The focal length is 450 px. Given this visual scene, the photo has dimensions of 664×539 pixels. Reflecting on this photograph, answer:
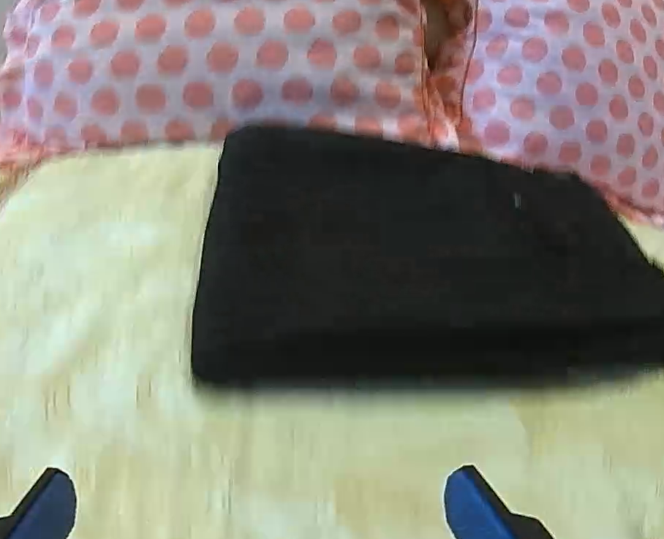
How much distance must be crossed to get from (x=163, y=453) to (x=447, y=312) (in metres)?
0.13

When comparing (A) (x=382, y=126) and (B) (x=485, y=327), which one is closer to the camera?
(B) (x=485, y=327)

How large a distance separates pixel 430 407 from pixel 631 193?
44.0 cm

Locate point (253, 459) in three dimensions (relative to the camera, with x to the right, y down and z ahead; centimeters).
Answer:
(-2.8, 7.0, 15.4)

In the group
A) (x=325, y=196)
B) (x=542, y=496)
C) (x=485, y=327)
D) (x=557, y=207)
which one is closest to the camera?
(x=542, y=496)

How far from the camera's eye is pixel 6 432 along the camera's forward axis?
5.52 inches

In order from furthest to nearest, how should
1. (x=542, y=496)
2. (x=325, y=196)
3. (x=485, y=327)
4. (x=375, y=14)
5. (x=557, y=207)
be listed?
(x=375, y=14) → (x=557, y=207) → (x=325, y=196) → (x=485, y=327) → (x=542, y=496)

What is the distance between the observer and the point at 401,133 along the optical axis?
1.386 feet

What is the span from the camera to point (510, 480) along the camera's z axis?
16.0 cm

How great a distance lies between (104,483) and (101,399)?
0.134 ft

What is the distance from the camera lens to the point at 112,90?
0.37 meters

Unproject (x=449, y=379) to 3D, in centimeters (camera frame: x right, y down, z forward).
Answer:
(5.2, 4.6, 18.9)

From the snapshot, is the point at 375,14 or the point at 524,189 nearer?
the point at 524,189

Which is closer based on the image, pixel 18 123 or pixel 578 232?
pixel 578 232

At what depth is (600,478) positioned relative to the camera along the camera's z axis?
16.5 cm

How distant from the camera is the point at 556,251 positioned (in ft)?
0.90

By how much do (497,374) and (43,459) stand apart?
19.7cm

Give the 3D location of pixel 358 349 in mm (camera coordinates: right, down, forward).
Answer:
(11, 33, 183)

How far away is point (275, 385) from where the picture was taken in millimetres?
184

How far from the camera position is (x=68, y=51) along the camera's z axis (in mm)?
345

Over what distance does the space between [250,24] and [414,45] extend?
0.537ft

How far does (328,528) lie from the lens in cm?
13.5

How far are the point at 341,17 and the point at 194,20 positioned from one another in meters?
0.13
